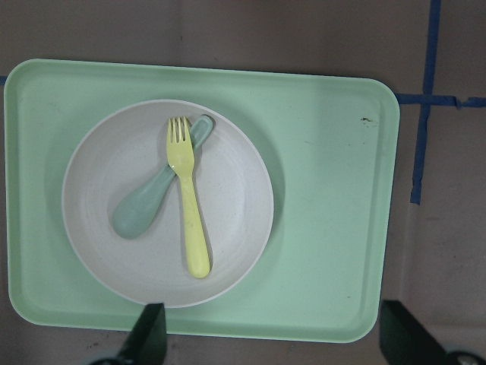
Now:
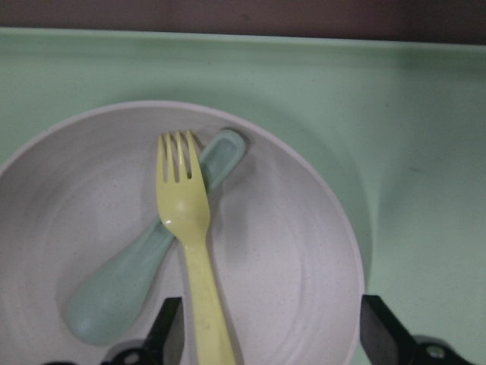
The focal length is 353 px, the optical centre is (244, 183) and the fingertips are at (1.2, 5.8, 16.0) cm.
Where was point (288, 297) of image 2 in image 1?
[238, 212]
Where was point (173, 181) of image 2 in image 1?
[175, 142]
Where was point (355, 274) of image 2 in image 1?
[270, 198]
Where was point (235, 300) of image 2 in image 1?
[208, 213]
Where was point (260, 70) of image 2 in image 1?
[223, 86]
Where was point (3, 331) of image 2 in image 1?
[78, 226]
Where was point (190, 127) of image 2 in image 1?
[185, 114]
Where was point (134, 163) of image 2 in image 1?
[154, 134]
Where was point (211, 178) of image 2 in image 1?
[195, 142]
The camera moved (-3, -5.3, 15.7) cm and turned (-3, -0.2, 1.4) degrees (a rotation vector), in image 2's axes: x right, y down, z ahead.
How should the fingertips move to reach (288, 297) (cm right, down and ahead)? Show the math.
Same point in image 1: (238, 212)
Lens distortion: small
Corrected for the turn = (238, 212) rotated by (3, 0.2, -1.4) degrees = (240, 194)
Parallax in y = 194 - 297 = -103 px
Pixels from centre = 194 - 183 = 11 px
Depth = (focal length * move down - pixels from centre * move ahead) / parallax = (353 * (-5.3) - 11 * 15.7) / (-103) = (-1870.9 - 172.7) / (-103) = -2043.6 / (-103) = 19.8 cm
Right of the camera = (x - centre x) * depth / focal length = (288 - 244) * 19.8 / 353 = 2.5 cm
Down from the camera = (y - centre y) * depth / focal length = (297 - 183) * 19.8 / 353 = 6.4 cm
Offset = (right, down, depth) - fingertips = (2.5, 6.4, 19.8) - (1.2, 5.8, 16.0) = (1.3, 0.6, 3.8) cm
Would the fingertips close on that exact spot? no
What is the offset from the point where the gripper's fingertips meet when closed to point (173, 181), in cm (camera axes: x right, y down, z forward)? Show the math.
Same point in image 1: (175, 142)
Lens distortion: small
Corrected for the turn = (175, 142) rotated by (3, 0.2, -1.4) degrees = (175, 125)
Parallax in y = 125 - 181 = -56 px
Pixels from centre = 125 - 183 = -58 px
Depth = (focal length * move down - pixels from centre * move ahead) / parallax = (353 * (-5.3) - (-58) * 15.7) / (-56) = (-1870.9 - (-910.6)) / (-56) = -960.3 / (-56) = 17.1 cm
Right of the camera = (x - centre x) * depth / focal length = (173 - 244) * 17.1 / 353 = -3.4 cm
Down from the camera = (y - centre y) * depth / focal length = (181 - 183) * 17.1 / 353 = -0.1 cm
Offset = (right, down, depth) - fingertips = (-3.4, -0.1, 17.1) - (1.2, 5.8, 16.0) = (-4.6, -5.9, 1.1) cm
Would the fingertips close on that exact spot? no
